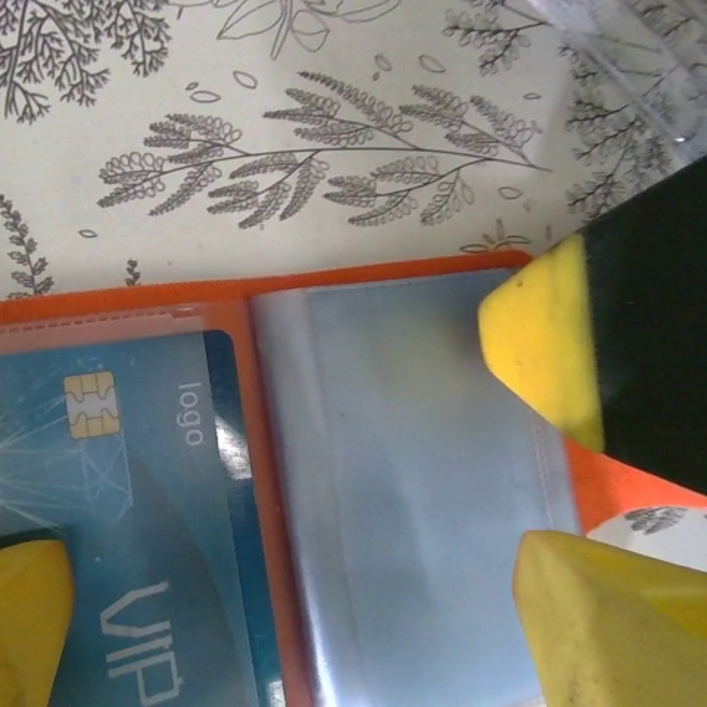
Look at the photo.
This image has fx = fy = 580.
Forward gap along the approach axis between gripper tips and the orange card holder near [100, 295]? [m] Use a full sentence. Projected onto the approach axis, the distance from the fingertips to the orange card holder near [100, 295] comes to 0.036 m.
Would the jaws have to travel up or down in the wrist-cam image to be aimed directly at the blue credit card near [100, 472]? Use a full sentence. To face the blue credit card near [100, 472] head-on, the arm should shift in its camera frame up.
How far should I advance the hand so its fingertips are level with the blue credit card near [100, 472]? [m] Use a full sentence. Depth-wise, along the approach, the blue credit card near [100, 472] lies in front of the fingers by 0.009 m.
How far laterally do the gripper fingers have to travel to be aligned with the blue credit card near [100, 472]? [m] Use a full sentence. With respect to the gripper tips, the lateral displacement of the blue credit card near [100, 472] is 0.033 m to the left.
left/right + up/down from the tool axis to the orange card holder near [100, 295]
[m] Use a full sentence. To point right at the orange card holder near [100, 295], I need to shift 0.037 m to the left and 0.033 m up.
